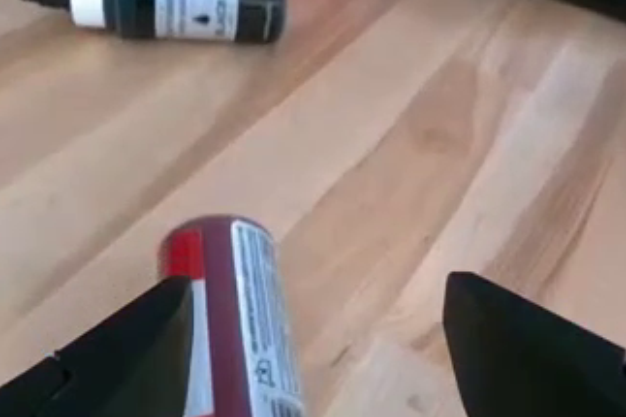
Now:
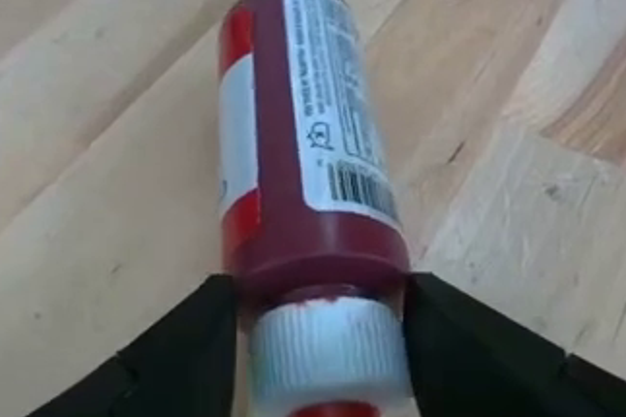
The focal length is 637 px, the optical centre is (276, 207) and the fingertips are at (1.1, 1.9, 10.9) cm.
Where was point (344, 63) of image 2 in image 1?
[276, 300]
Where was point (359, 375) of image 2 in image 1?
out of view
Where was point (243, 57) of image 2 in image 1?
[195, 281]
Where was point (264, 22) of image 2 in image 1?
[214, 252]
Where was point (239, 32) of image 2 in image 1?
[191, 253]
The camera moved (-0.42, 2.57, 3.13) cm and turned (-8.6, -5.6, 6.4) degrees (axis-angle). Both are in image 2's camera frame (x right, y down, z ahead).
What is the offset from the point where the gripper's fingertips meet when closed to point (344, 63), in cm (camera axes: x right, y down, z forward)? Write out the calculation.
Same point in image 1: (276, 300)
Lens distortion: small
Corrected for the turn = (276, 300) rotated by (8.6, 5.6, -6.4) degrees = (343, 200)
Parallax in y = 200 - 63 = 137 px
Pixels from centre = 200 - 207 = -7 px
Depth = (focal length · move down - pixels from centre · move ahead) / parallax = (637 · 2.57 - (-7) · 3.13) / 137 = (1637.09 - (-21.91)) / 137 = 1659 / 137 = 12.1 cm
Right of the camera = (x - centre x) · depth / focal length = (344 - 276) · 12.1 / 637 = 1.3 cm
Down from the camera = (y - centre y) · depth / focal length = (63 - 207) · 12.1 / 637 = -2.7 cm
Offset = (right, down, depth) - fingertips = (1.3, -2.7, 12.1) - (1.1, 1.9, 10.9) = (0.2, -4.6, 1.2) cm
Between the fingers? no
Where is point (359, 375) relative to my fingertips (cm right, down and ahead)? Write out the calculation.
Same point in image 1: out of view, so can't triangulate
Estimated depth ≈ 8.9 cm
Right of the camera = (x - centre x) · depth / focal length = (359 - 276) · 8.9 / 637 = 1.2 cm
Down from the camera = (y - centre y) · depth / focal length = (375 - 207) · 8.9 / 637 = 2.3 cm
Offset = (right, down, depth) - fingertips = (1.2, 2.3, 8.9) - (1.1, 1.9, 10.9) = (0.1, 0.4, -2.0) cm
Between the fingers? yes
